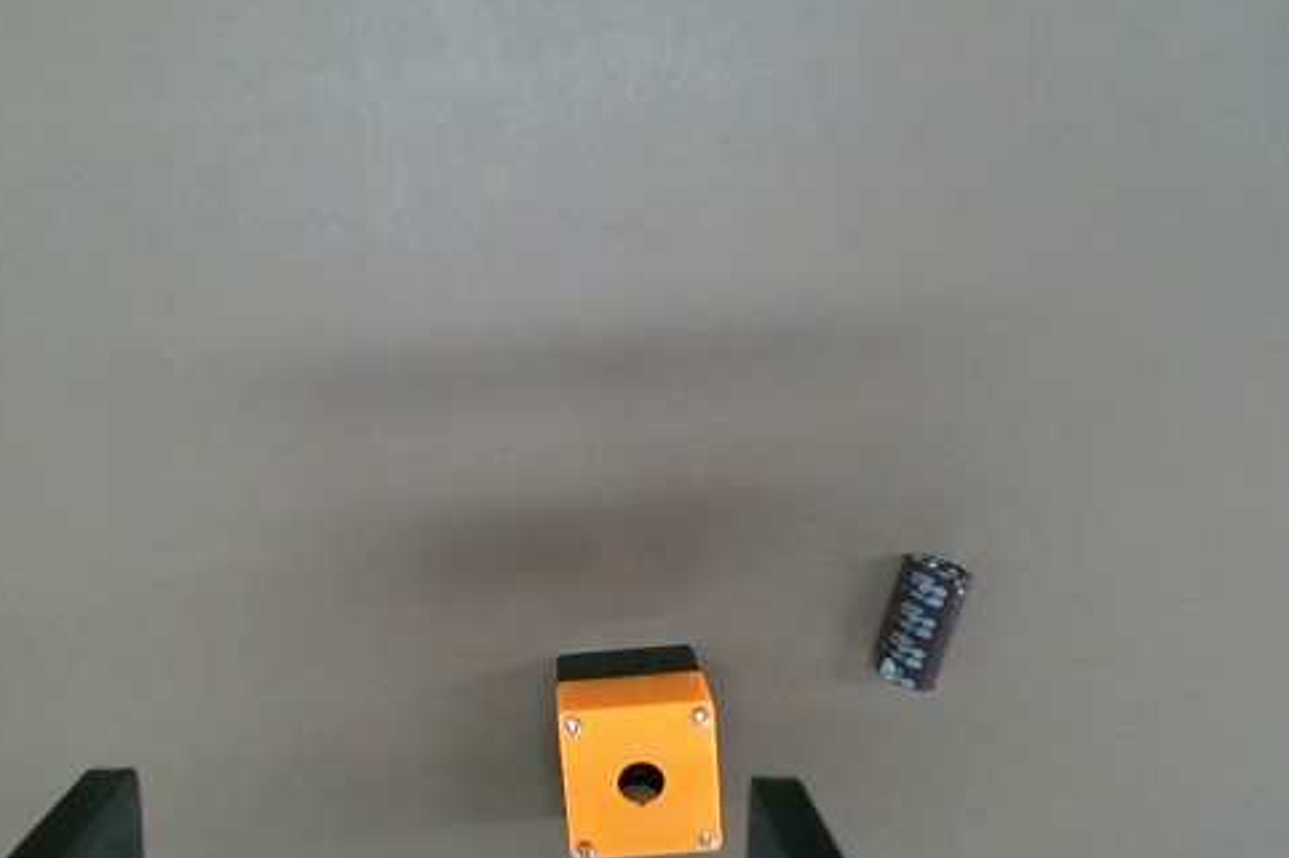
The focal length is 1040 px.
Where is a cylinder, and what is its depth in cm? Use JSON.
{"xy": [926, 621], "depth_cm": 49.9}
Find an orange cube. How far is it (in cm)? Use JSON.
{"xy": [635, 765], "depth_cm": 49.7}
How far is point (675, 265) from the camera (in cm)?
48.8
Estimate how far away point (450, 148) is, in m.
0.477
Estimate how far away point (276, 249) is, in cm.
48.9
